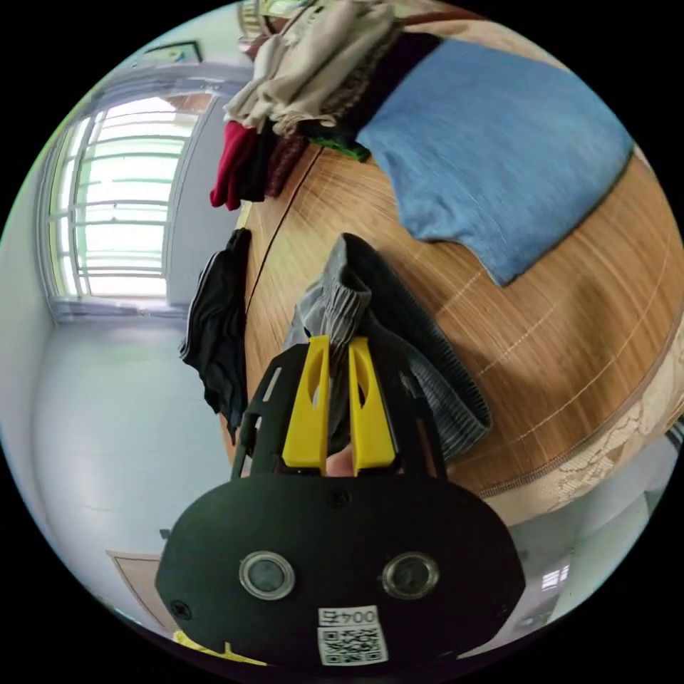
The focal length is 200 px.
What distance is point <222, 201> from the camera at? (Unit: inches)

Maybe 16.4 in.

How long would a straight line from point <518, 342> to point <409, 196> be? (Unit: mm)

Estimated: 158 mm.

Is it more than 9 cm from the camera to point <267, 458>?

no

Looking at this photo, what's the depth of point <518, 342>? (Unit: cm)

The camera is 11.4 cm from point <518, 342>.

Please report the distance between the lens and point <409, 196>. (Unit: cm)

It's 14.7 cm away.

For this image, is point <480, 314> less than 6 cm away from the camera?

no

